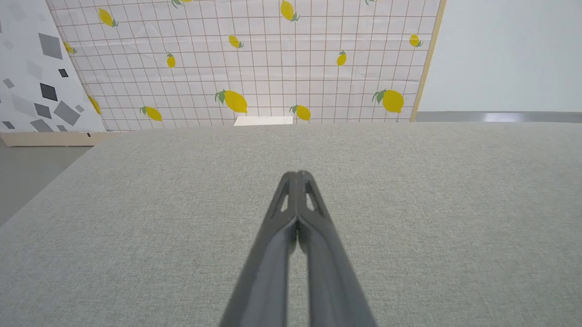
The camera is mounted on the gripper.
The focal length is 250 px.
Say the depth of the point at (257, 60). Measure in centimeters.
=> Estimated at 86.8 centimetres.
Which object, the point at (108, 275) or the point at (158, 14), has more distance to the camera?
=> The point at (158, 14), I'd say.
How far away does the point at (251, 207) sit from the point where this was shot, in centimeters?
=> 28.8 centimetres from the camera.
Next: the point at (229, 44) or the point at (166, 117), which is closer to the camera?
=> The point at (229, 44) is nearer the lens.
the point at (149, 279) further than 10 centimetres from cam
Reply YES or NO.
=> YES
Estimate, in the real 3D scene, the distance from the point at (257, 60) to the point at (108, 275). Measure in centimeters.
=> About 79.3 centimetres.
How far are the point at (149, 279) and the point at (158, 14) from each other, in centimeters?
=> approx 86.7 centimetres
